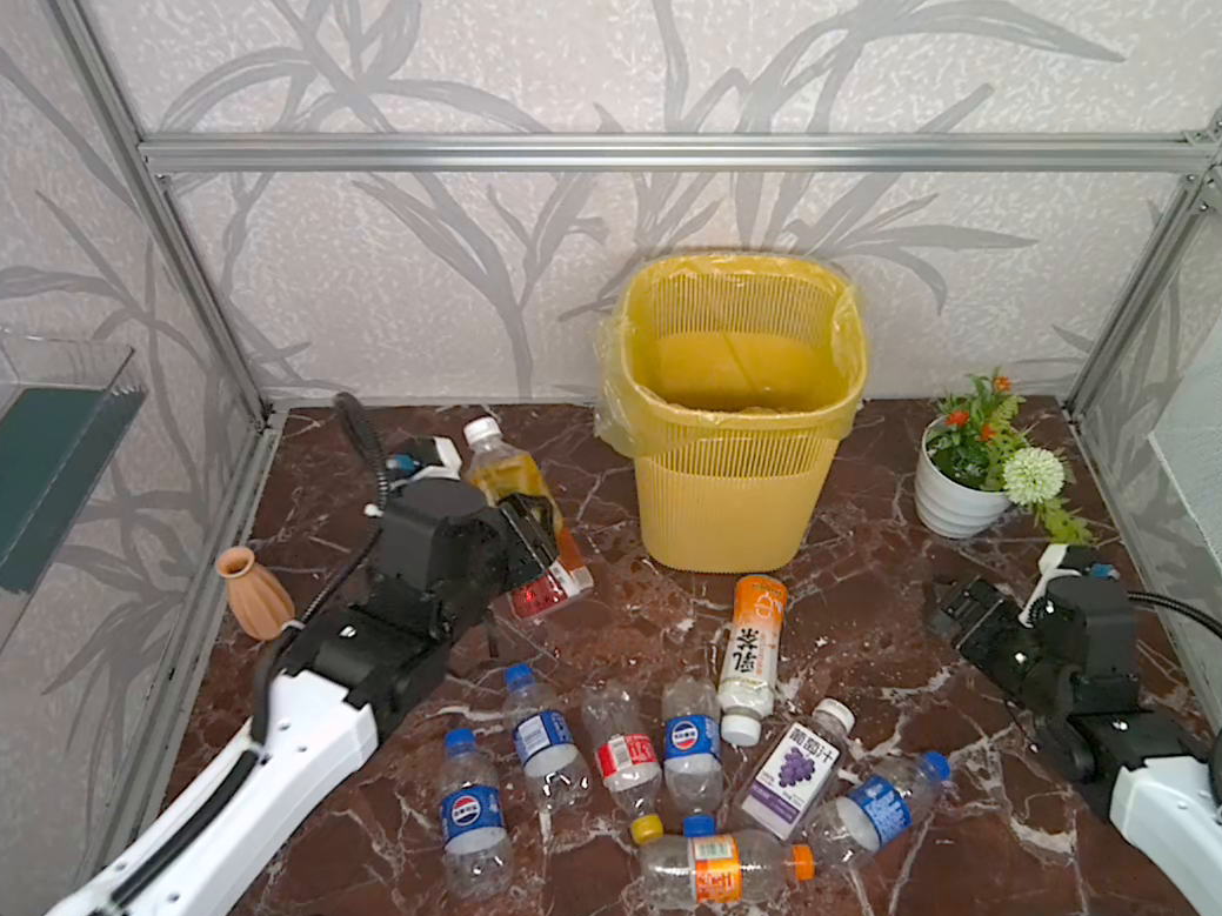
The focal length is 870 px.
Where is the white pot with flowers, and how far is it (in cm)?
(975, 463), 105.2 cm
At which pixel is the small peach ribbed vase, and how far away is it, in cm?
(262, 606), 94.3 cm
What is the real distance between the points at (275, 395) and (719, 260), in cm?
68.3
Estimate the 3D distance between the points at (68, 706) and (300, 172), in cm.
62.5
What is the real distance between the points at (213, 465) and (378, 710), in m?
0.780
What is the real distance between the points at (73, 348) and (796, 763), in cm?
84.0
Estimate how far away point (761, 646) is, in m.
0.936
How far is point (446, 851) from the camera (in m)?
0.808
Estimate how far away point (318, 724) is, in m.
0.504
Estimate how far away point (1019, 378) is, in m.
1.253
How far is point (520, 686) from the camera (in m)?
0.928
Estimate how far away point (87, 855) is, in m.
0.894
